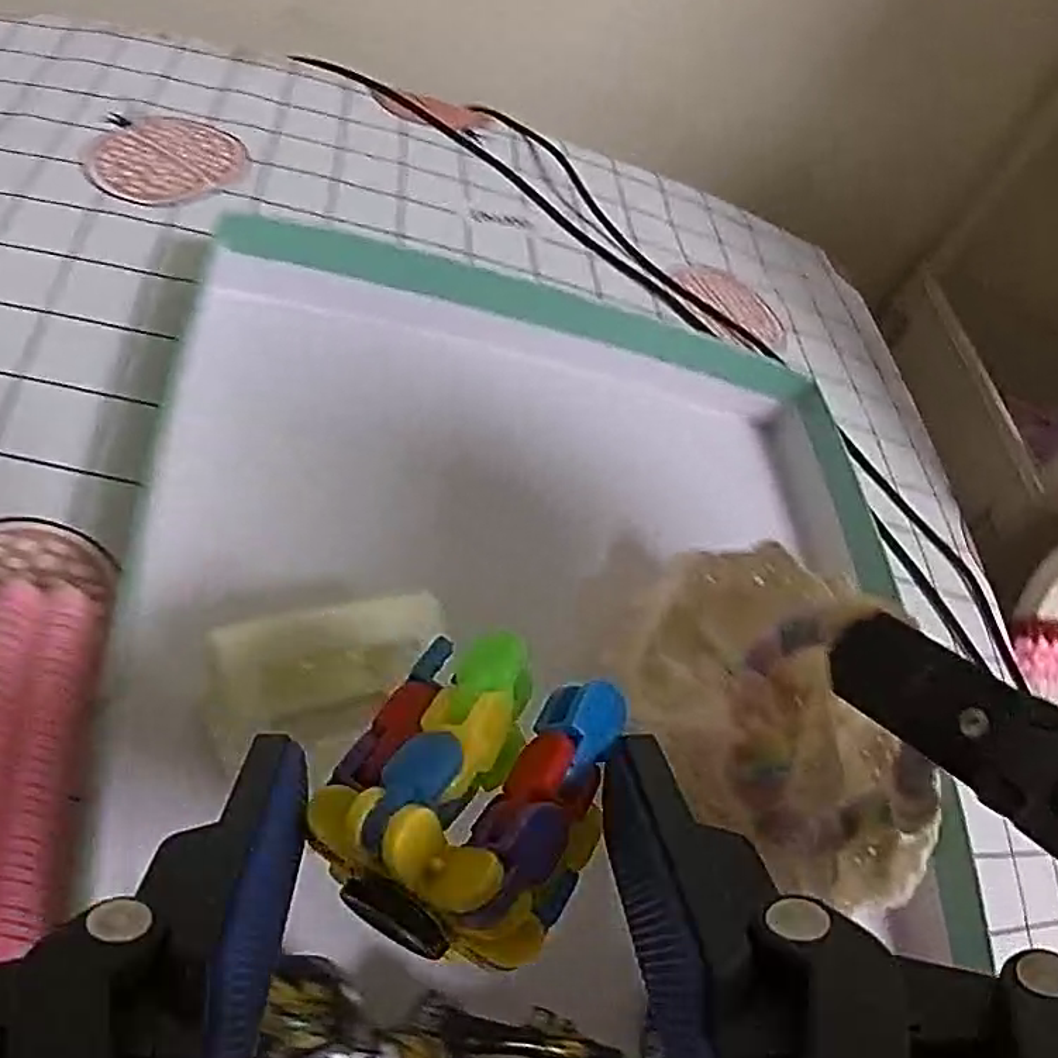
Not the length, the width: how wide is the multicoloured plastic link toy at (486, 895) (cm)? approx. 3.5 cm
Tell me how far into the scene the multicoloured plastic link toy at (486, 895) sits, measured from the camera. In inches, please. approx. 3.9 in
